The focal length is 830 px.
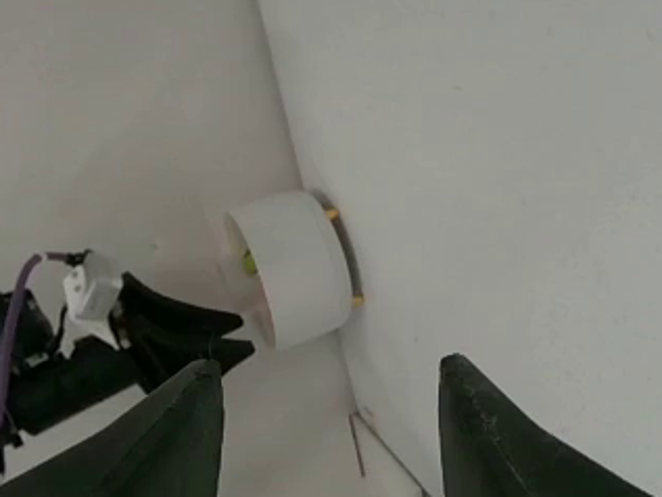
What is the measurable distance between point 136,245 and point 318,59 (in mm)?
291

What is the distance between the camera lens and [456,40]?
46.3cm

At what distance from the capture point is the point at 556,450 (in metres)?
0.097

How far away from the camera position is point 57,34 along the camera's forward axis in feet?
2.563

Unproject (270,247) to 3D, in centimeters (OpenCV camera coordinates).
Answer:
(-5.4, -0.1, 75.4)

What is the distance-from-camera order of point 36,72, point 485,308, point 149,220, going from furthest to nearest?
point 149,220 > point 36,72 > point 485,308

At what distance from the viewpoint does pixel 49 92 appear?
0.791 m

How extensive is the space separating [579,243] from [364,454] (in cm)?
64.0

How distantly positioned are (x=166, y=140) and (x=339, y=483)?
474 millimetres

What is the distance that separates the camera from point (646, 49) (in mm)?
320

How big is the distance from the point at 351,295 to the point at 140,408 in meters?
0.695

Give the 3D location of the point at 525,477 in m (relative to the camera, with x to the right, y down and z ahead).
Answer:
(0.021, 0.025, 0.088)

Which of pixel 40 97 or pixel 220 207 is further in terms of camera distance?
pixel 220 207

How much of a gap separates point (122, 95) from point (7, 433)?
1.098 ft

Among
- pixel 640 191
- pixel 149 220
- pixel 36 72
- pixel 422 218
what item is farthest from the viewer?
pixel 149 220

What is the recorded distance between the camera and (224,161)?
2.844ft

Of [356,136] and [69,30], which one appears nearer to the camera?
[356,136]

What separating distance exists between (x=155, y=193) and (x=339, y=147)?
225mm

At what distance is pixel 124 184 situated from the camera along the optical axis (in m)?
0.838

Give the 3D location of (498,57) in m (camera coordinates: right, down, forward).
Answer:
(0.087, -0.099, 0.427)

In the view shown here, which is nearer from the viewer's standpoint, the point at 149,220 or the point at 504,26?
the point at 504,26

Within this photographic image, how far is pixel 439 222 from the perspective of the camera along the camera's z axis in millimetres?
567

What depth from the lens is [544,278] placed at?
0.453 metres
